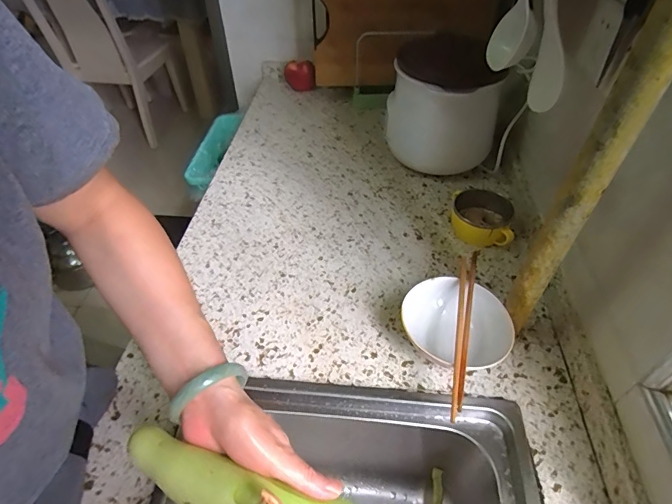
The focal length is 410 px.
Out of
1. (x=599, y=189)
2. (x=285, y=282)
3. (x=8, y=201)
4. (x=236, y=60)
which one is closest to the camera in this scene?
(x=8, y=201)

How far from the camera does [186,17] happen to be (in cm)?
208.8

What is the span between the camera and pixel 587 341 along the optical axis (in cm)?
51.0

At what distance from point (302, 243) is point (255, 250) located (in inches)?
3.09

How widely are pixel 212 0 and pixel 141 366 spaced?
0.931 m

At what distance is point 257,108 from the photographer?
3.300 ft

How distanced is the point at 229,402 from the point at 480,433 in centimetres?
31.9

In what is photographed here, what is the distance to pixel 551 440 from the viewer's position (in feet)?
1.531

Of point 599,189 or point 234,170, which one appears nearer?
point 599,189

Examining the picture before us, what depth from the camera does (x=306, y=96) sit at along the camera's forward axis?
1053 millimetres

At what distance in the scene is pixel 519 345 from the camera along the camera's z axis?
549 mm

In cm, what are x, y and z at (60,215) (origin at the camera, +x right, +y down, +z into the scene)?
(-24.0, -3.2, 35.7)

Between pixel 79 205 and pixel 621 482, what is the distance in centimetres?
57.6

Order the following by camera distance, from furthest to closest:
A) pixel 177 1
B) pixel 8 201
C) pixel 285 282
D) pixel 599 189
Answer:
pixel 177 1 > pixel 285 282 > pixel 599 189 > pixel 8 201

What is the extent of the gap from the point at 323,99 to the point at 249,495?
941 mm

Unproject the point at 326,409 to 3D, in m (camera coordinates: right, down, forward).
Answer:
(-0.011, 0.193, 0.503)

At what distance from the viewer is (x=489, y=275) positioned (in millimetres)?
640

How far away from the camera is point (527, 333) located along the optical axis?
0.564 m

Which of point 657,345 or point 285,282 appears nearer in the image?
point 657,345

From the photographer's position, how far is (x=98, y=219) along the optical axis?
35.7cm

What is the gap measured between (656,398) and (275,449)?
366mm

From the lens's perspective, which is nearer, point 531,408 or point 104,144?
point 104,144

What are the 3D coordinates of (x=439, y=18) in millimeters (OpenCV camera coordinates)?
(208, -469, 825)
